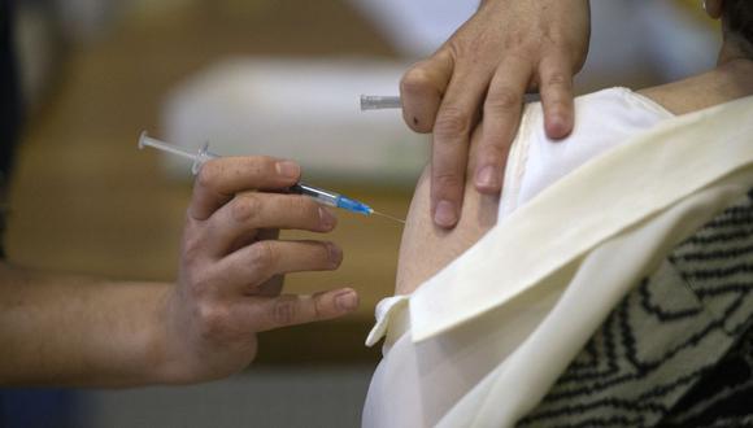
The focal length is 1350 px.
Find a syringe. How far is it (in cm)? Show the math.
Location: (295, 188)
Opposite edges: (139, 139), (404, 222)
Size in pixels = sqrt((404 - 139)**2 + (222 - 139)**2) = 278 px
True size ~ 13.2 cm
Depth = focal length * true size / size in pixels = 1350 * 13.2 / 278 = 64.1 cm
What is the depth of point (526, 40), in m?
0.633
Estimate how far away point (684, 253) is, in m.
0.487
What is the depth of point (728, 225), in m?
0.492
